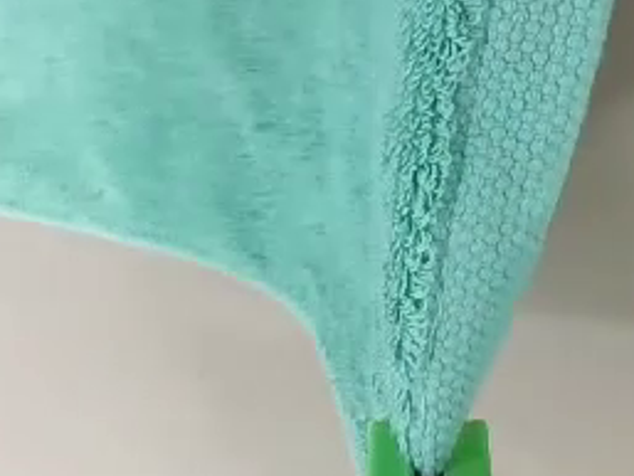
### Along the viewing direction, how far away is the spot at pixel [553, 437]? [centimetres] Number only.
24.2

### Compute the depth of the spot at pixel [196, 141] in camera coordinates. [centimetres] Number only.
25.8

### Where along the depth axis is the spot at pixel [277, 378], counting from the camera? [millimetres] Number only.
277

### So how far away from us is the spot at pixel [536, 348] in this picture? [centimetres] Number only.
23.5

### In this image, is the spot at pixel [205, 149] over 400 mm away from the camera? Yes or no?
No

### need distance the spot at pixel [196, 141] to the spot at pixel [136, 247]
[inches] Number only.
1.8

